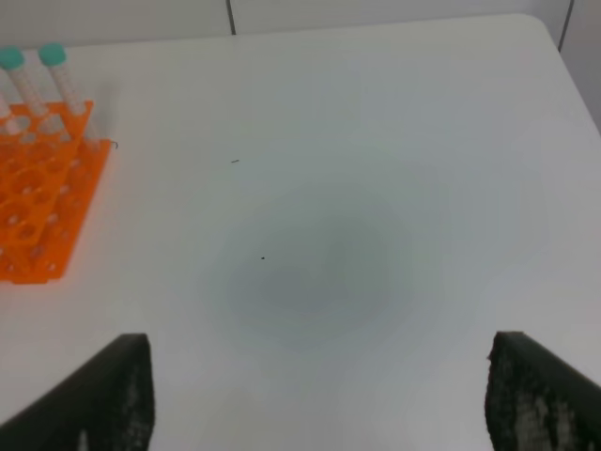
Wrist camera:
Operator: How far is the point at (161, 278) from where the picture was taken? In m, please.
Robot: 0.466 m
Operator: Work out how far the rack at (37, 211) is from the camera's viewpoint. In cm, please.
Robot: 44.6 cm
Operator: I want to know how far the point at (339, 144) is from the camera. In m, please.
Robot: 0.561 m
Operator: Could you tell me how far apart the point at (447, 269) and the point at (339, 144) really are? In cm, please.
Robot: 17.5 cm
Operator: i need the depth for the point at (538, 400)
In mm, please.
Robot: 105 mm
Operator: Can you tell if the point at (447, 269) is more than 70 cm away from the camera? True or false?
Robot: False
